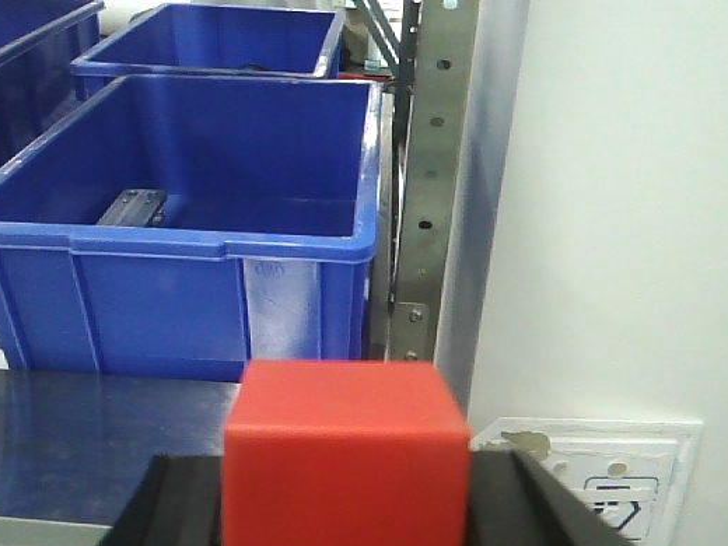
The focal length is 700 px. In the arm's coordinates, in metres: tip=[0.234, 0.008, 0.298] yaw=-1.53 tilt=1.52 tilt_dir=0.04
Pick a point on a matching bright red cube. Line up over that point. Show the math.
Matching bright red cube: at (346, 497)
Spot straight below the gripper: (335, 487)
Offset right in the picture ≈ 0.001 m
Offset up in the picture ≈ -0.026 m
Picture right, in the arm's axes = (cos(yaw), sin(yaw)) = (cos(-1.53), sin(-1.53)) = (0.041, -0.999)
Picture up, in the arm's axes = (-sin(yaw), cos(yaw)) = (0.999, 0.041)
Move = offset right × picture right + offset up × picture up = 0.001 × (0.041, -0.999) + (-0.026) × (0.999, 0.041) = (-0.026, -0.002) m
Target = tip + move = (0.234, 0.008) + (-0.026, -0.002) = (0.208, 0.006) m
Distance to move = √((-0.026)² + (-0.002)²) = 0.026 m
Lined up before moving (within 0.02 m)? 0.026 ≥ 0.02, so no
